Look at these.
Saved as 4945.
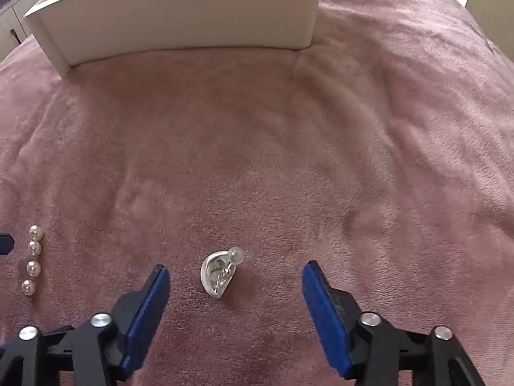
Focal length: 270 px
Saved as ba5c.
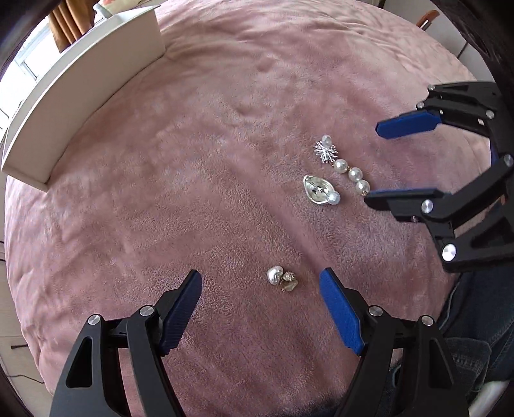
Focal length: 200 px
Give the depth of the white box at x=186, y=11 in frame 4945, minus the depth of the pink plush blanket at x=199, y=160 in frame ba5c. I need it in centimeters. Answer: 4.0 centimetres
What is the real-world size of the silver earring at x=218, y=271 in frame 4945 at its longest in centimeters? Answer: 2.7 centimetres
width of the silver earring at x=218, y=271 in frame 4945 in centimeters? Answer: 1.8 centimetres
